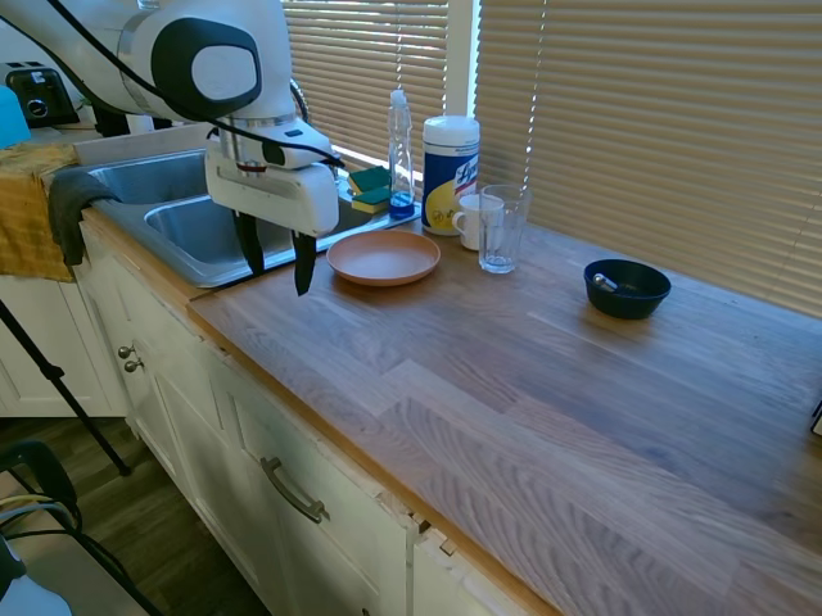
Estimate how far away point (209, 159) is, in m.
0.626
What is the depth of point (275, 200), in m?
0.586
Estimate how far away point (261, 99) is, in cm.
52.1
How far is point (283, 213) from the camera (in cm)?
58.7
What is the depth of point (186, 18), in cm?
42.8
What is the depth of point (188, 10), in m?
0.437
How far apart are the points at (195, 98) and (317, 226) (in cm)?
17.3
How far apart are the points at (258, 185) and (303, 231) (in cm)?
7.7
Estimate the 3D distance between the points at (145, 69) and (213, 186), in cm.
22.2
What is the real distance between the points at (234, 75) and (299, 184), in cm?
11.9
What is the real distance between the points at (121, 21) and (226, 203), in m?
0.233
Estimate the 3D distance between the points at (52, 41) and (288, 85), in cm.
21.0
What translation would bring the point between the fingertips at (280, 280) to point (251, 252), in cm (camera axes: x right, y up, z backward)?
-3.8, 3.7, 0.6
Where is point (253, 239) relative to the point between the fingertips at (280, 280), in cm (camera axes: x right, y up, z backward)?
-3.3, 5.4, 0.9
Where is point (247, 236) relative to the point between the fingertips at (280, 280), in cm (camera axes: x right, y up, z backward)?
-3.9, 5.6, 1.7
